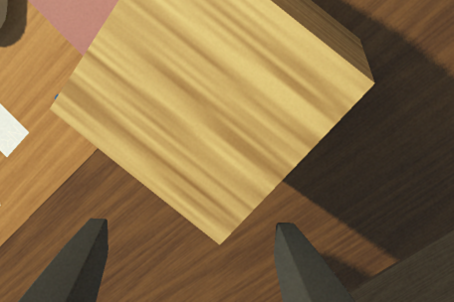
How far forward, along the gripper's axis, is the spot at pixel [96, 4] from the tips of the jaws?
5.2cm.

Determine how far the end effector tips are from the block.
4.0cm.

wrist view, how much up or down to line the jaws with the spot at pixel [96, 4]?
4.8cm up.

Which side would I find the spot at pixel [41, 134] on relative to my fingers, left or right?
Left.

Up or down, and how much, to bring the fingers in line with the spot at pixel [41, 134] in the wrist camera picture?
0.4cm up.

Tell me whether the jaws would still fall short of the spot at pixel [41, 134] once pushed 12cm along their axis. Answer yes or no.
No.

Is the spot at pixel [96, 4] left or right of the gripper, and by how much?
2.9cm to the left.

